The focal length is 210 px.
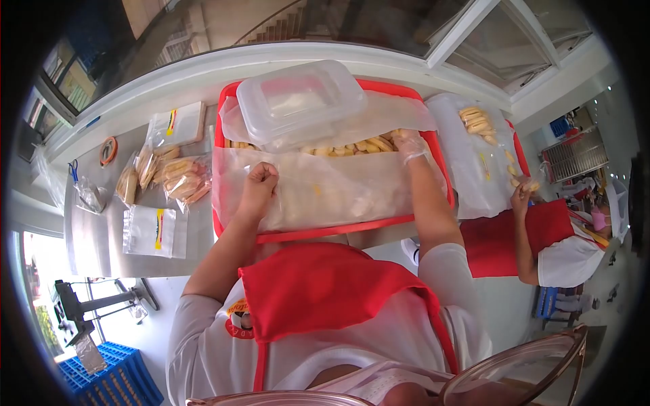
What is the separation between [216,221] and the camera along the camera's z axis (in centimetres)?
37.5

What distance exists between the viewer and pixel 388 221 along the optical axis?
46.2cm

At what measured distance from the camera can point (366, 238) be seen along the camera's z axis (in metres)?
0.68

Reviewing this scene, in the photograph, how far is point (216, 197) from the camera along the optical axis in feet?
1.26

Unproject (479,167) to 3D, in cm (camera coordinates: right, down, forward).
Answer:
(51.0, -12.7, 56.4)

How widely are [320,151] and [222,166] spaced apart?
23.6cm

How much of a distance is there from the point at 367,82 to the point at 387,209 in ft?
1.34

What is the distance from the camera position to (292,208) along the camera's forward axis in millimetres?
445

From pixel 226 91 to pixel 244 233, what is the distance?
384mm

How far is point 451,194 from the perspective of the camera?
0.52 meters

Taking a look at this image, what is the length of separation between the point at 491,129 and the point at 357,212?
668 millimetres

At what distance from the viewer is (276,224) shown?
0.42 meters

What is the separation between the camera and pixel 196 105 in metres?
0.48

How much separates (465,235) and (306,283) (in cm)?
78.0

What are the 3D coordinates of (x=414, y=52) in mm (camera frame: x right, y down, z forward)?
(317, -571, 574)

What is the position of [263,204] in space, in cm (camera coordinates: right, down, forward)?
(-11.9, -0.1, 36.4)

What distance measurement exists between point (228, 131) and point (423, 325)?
48.3cm

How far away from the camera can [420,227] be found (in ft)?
1.31
